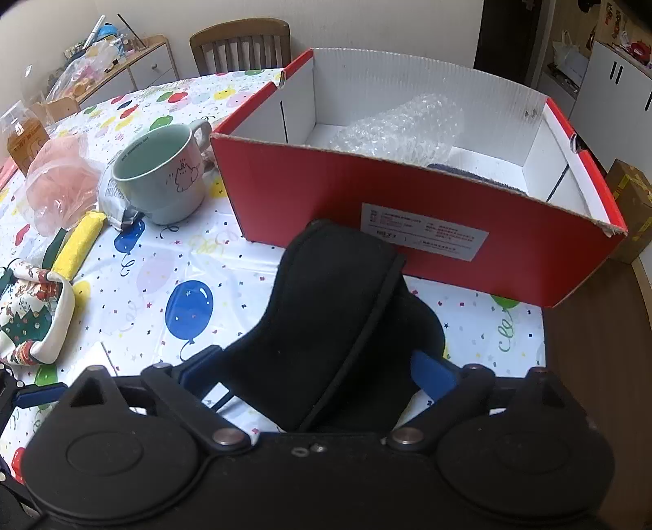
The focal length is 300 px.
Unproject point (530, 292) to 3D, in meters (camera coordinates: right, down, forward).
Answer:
(0.166, 0.011, 0.196)

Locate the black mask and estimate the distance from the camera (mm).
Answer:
(326, 326), 143 mm

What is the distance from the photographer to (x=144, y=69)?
82.8cm

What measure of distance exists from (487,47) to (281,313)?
298.1 centimetres

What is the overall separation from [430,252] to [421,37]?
115.7 cm

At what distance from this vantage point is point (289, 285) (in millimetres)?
149

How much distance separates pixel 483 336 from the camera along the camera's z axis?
0.660 ft

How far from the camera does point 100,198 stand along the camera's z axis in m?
0.264

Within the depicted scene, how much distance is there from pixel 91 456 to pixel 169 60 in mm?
1480

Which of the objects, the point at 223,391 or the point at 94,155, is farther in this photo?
the point at 94,155

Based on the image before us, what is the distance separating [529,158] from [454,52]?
990mm

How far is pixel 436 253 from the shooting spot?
19.5cm

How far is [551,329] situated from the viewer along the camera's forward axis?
0.925 meters

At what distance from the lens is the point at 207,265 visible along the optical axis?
0.815ft

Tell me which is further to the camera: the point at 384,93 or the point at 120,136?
the point at 120,136

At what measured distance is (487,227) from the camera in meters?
0.156

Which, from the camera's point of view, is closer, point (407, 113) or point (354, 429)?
point (354, 429)

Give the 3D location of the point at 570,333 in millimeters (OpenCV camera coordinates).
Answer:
(1014, 223, 898)
